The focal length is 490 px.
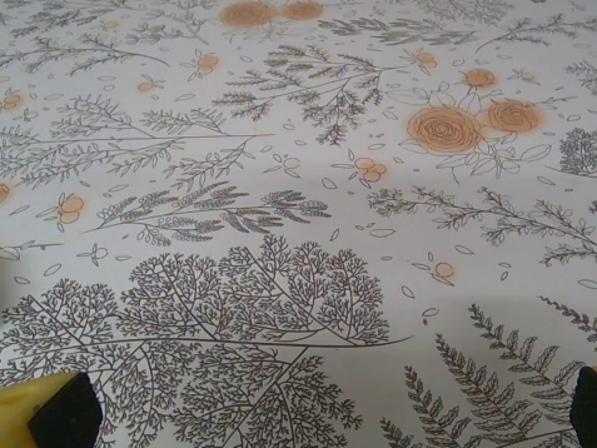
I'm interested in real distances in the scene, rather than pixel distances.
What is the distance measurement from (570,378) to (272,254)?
0.12 meters

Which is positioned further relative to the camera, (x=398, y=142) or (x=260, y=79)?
(x=260, y=79)

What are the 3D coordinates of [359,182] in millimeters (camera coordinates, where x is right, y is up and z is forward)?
(30, 21, 240)

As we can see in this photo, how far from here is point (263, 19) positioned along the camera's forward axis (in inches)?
13.79

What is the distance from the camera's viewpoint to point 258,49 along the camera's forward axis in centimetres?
32.4

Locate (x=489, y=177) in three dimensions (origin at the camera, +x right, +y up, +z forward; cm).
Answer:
(9.5, 2.3, 23.6)

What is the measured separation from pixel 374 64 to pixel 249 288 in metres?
0.18

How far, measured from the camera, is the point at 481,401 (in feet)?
0.55

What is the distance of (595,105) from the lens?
0.880 feet

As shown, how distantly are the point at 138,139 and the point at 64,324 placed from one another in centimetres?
11.1

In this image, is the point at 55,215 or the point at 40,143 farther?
the point at 40,143

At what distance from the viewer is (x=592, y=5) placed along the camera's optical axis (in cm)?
34.3

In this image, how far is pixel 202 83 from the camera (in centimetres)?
30.2

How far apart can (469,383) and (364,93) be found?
0.586ft

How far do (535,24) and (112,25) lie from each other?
30.3 centimetres

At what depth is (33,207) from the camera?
24.2 centimetres

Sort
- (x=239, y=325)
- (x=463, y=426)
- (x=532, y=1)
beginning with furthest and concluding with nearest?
1. (x=532, y=1)
2. (x=239, y=325)
3. (x=463, y=426)

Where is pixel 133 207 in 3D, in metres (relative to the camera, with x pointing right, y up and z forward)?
(-0.078, 0.008, 0.238)

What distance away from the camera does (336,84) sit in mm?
294

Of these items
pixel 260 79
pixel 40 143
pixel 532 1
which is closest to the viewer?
pixel 40 143

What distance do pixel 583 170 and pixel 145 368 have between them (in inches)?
8.69

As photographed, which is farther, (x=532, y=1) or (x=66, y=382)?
(x=532, y=1)

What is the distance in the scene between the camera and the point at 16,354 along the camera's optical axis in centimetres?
19.2
